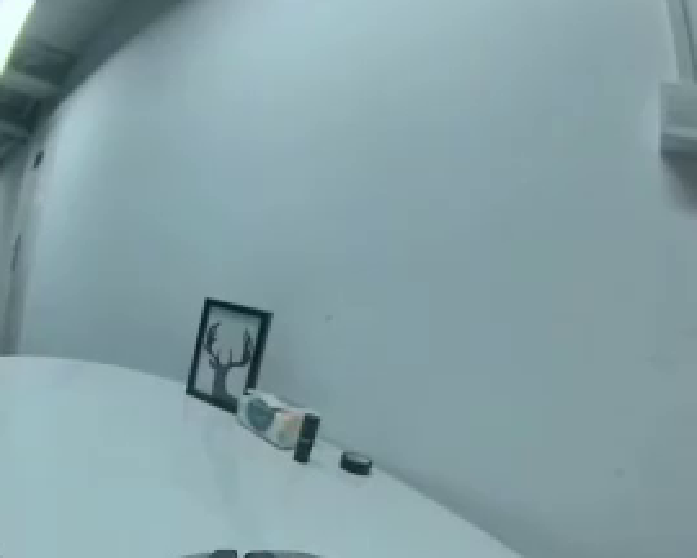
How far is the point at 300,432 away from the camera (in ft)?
1.771

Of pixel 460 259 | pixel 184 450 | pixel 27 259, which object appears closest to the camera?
pixel 184 450

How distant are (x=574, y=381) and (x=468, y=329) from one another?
162 mm

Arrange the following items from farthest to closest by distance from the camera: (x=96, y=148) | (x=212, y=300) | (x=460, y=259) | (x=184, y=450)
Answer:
(x=96, y=148), (x=212, y=300), (x=460, y=259), (x=184, y=450)

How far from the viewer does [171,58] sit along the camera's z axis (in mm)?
1359

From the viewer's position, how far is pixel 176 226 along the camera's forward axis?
108.0 cm

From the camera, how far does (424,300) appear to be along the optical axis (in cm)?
63.7

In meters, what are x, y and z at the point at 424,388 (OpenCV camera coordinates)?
(0.121, 0.164, 0.601)

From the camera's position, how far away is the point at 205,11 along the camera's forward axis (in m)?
1.282

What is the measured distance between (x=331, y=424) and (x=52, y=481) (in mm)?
478

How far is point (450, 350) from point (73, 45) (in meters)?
3.272

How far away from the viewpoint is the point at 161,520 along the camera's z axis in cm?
28.2

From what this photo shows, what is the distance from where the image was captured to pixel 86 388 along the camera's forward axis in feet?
1.812

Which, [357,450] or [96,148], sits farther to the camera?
[96,148]

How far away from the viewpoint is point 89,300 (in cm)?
137.0

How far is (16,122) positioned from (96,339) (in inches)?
129.02

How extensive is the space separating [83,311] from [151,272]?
57.0 centimetres

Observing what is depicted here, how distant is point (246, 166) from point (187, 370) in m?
0.541

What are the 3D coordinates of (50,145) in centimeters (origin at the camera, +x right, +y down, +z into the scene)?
(-207.8, -109.9, 232.7)

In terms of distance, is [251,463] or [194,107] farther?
[194,107]

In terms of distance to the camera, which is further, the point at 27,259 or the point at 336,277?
the point at 27,259

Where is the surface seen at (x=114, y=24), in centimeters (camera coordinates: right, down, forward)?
(-127.4, -163.0, 196.8)

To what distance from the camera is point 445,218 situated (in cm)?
65.2
